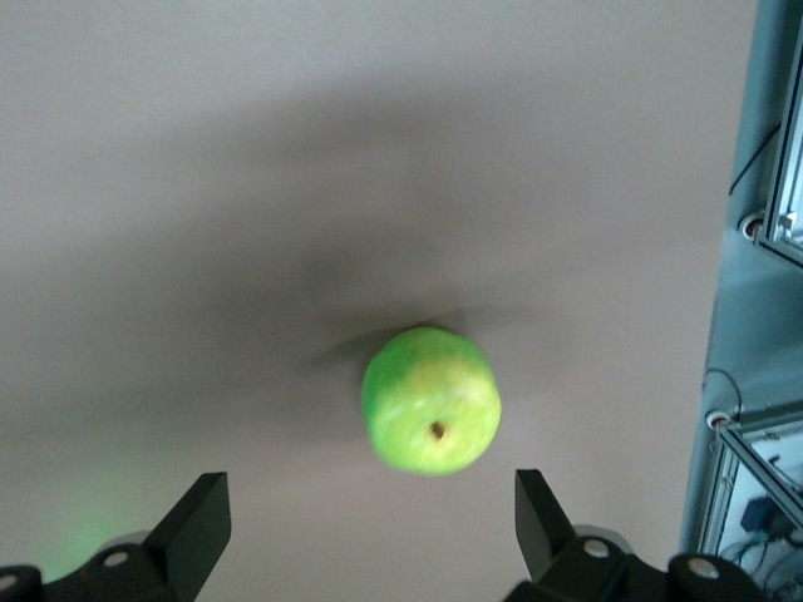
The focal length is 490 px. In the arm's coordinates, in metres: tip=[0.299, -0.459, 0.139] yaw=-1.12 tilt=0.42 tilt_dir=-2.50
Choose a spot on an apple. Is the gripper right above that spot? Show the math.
Apple: at (430, 394)
Where the gripper would land: (361, 282)
Gap right in the image: about 0.032 m
Gap up in the image: about -0.038 m
Image right, in the arm's axes = (cos(yaw), sin(yaw)) = (cos(-1.12), sin(-1.12)) = (0.436, -0.900)
Image up, in the arm's axes = (-sin(yaw), cos(yaw)) = (0.900, 0.436)
Move = gap right * image right + gap up * image up = 0.032 * (0.436, -0.900) + (-0.038) * (0.900, 0.436) = (-0.020, -0.045) m
Goal = tip + move = (0.299, -0.459) + (-0.020, -0.045) = (0.279, -0.504) m
Length of the move = sqrt((-0.020)^2 + (-0.045)^2) = 0.049 m
Lined up (within 0.02 m)? 0.049 >= 0.02, so no
